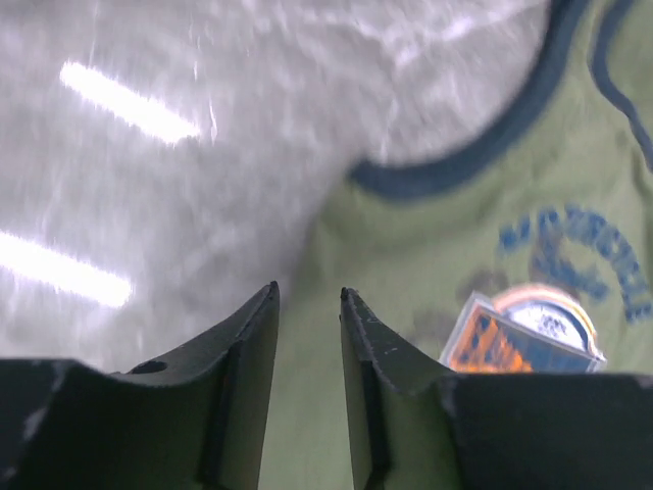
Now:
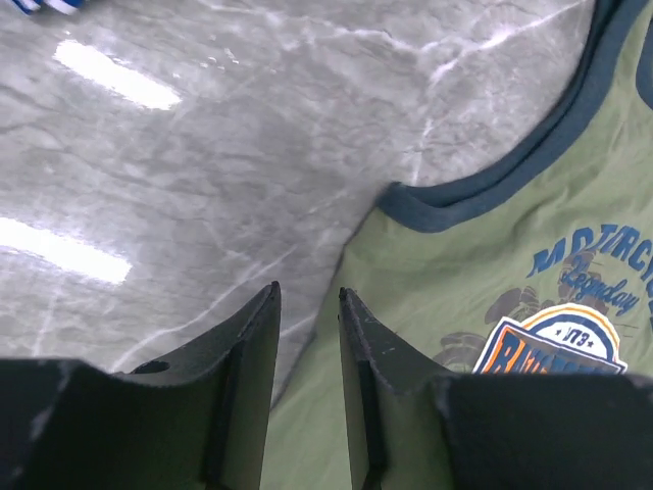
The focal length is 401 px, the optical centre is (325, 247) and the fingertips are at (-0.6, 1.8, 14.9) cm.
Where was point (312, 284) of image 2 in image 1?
[284, 256]
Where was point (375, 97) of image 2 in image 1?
[344, 77]
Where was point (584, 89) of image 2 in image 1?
[541, 78]
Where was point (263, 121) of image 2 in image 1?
[238, 97]
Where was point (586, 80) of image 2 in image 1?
[543, 69]
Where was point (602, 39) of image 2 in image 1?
[555, 32]
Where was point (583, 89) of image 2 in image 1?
[540, 78]
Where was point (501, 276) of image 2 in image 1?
[469, 254]
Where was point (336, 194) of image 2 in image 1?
[306, 165]
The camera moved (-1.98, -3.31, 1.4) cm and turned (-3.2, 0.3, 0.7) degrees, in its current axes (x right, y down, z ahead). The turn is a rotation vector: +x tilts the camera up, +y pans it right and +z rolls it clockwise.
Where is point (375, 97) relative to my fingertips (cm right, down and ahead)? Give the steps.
Match in image 1: (344, 77)
Lens distortion: small
Corrected for the turn = (344, 77) rotated by (3.2, -0.3, -0.7) degrees = (340, 50)
Disparity in y = 50 - 97 = -47 px
Pixels from centre = 50 - 247 = -197 px
Depth = (focal length · move down - pixels from centre · move ahead) / disparity = (401 · (-3.31) - (-197) · 1.4) / (-47) = (-1327.31 - (-275.8)) / (-47) = -1051.51 / (-47) = 22.4 cm
Right of the camera = (x - centre x) · depth / focal length = (375 - 325) · 22.4 / 401 = 2.8 cm
Down from the camera = (y - centre y) · depth / focal length = (97 - 247) · 22.4 / 401 = -8.4 cm
From the fingertips = (right, down, depth) - fingertips = (2.8, -8.4, 22.4) - (-0.6, 1.8, 14.9) = (3.4, -10.2, 7.5) cm
Between the fingers? no
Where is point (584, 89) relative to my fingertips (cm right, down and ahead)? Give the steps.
Match in image 1: (541, 78)
Lens distortion: small
Corrected for the turn = (541, 78) rotated by (3.2, -0.3, -0.7) degrees = (542, 49)
Disparity in x = 542 - 584 = -42 px
Pixels from centre = 542 - 325 = 217 px
Depth = (focal length · move right - pixels from centre · move ahead) / disparity = (401 · (-1.98) - 217 · 1.4) / (-42) = (-793.98 - 303.8) / (-42) = -1097.78 / (-42) = 26.1 cm
Right of the camera ≈ 17.1 cm
Down from the camera ≈ -10.5 cm
From the fingertips = (right, down, depth) - fingertips = (17.1, -10.5, 26.1) - (-0.6, 1.8, 14.9) = (17.7, -12.3, 11.2) cm
Between the fingers? no
